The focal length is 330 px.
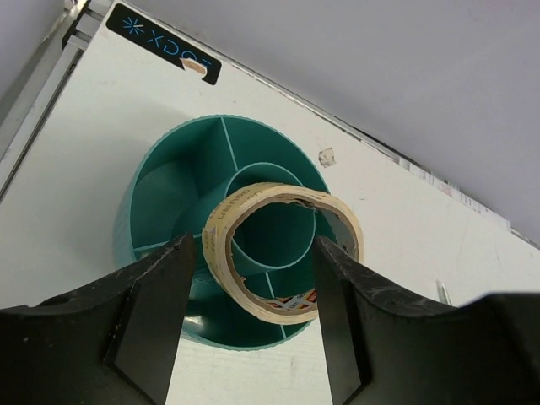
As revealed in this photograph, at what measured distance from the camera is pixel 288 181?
20.7 cm

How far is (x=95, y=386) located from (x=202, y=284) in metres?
0.187

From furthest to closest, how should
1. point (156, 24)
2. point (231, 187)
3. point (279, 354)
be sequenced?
point (156, 24)
point (279, 354)
point (231, 187)

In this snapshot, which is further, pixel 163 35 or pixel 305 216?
pixel 163 35

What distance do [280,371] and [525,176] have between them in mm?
496

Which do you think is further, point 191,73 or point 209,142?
point 191,73

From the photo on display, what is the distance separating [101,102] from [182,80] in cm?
8.1

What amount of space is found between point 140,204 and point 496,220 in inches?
24.90

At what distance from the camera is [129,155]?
27.6 centimetres

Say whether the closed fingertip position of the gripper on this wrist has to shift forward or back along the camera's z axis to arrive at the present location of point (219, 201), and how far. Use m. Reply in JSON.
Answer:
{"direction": "forward", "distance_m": 0.035}

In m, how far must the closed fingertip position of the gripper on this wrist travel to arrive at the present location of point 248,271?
0.043

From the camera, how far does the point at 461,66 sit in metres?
0.353

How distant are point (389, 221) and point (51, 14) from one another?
1.396 feet

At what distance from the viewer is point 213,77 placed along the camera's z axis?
34.3 cm

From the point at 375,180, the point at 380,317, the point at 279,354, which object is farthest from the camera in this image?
the point at 375,180

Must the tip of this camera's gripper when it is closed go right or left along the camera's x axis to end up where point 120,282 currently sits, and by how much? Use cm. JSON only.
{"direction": "left", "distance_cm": 3.4}

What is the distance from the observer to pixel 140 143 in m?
0.284

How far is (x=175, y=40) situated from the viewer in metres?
0.331

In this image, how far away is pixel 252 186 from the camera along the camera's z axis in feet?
0.561

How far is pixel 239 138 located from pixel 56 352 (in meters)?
0.207

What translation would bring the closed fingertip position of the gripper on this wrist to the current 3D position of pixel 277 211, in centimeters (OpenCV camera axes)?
(1.4, -1.3, 7.3)

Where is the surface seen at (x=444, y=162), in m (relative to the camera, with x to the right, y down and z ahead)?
(0.285, -0.068, 0.518)

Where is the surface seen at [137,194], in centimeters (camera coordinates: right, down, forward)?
(-9.3, -0.8, 24.6)

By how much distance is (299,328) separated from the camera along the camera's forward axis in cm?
20.4

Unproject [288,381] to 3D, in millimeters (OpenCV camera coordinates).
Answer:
(22, 158, 295)

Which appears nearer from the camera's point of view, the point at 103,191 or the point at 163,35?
the point at 103,191

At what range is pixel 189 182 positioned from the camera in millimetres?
275
